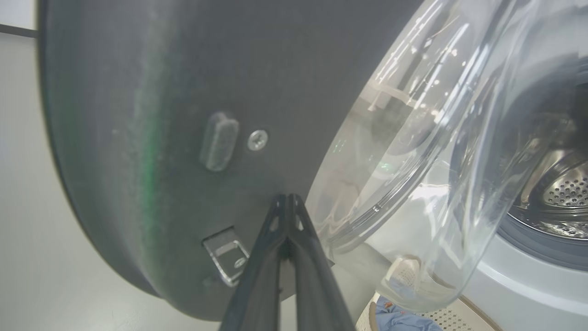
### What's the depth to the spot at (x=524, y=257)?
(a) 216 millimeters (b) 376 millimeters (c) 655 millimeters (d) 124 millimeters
(b)

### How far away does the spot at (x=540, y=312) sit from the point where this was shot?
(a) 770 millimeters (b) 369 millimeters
(b)

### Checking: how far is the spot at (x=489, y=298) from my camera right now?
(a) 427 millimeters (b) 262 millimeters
(a)

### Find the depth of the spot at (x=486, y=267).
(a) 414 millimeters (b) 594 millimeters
(a)

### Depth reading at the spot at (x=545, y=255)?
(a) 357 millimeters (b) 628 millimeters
(a)

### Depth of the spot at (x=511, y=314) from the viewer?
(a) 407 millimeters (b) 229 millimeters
(a)

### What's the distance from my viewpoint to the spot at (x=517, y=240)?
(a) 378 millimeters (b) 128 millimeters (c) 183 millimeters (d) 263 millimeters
(a)

